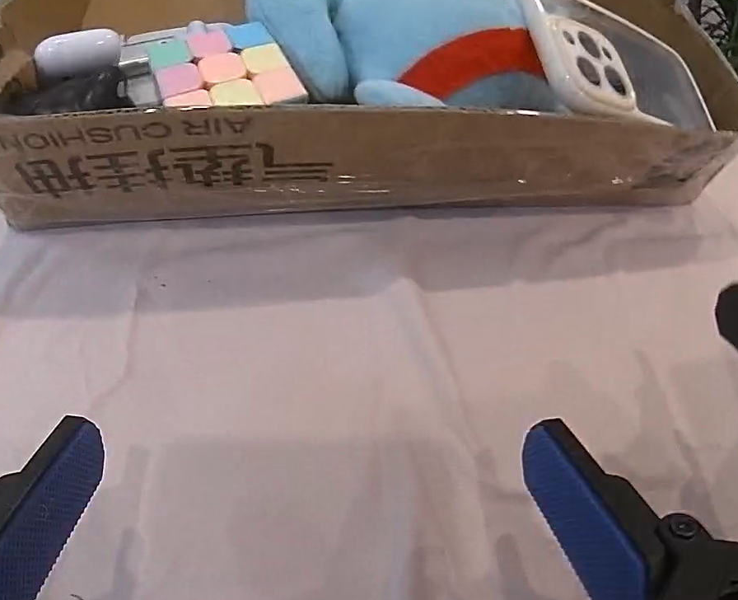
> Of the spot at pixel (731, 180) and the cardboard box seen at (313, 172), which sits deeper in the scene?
spot at pixel (731, 180)
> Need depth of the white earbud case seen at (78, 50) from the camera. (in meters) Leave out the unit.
0.171
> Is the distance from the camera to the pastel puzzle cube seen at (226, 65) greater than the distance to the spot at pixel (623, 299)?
no
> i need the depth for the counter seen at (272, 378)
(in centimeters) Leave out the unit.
16.9
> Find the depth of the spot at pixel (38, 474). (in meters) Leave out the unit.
0.076
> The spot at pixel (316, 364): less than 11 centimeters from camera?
no
